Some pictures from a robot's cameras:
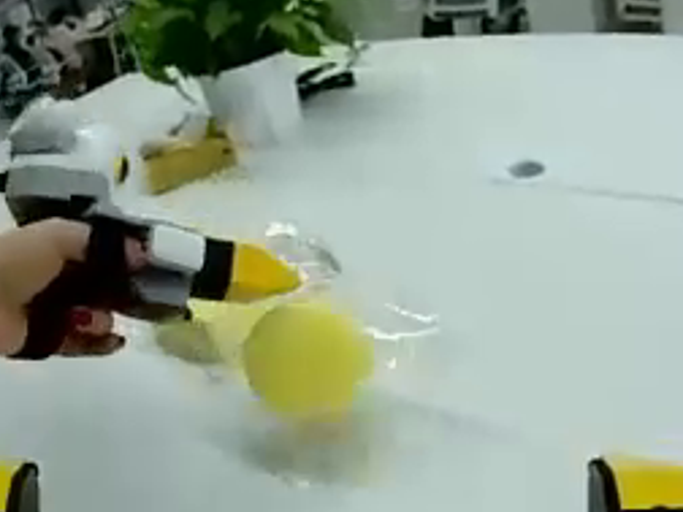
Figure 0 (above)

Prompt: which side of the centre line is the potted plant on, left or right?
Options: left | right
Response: left

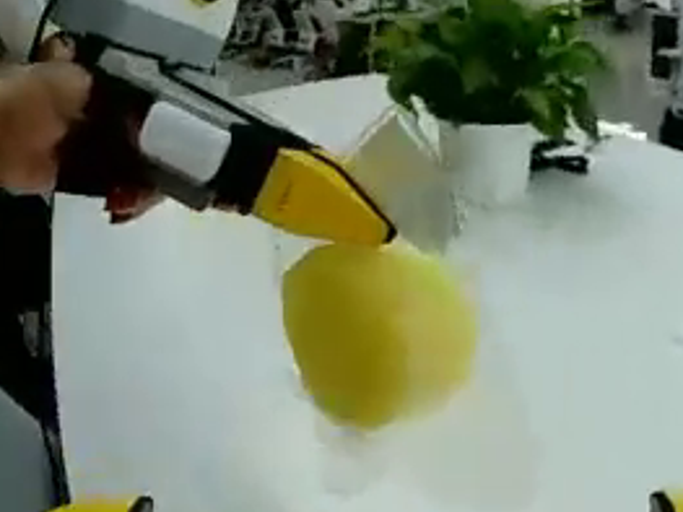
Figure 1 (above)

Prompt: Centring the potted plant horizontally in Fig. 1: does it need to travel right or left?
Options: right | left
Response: left

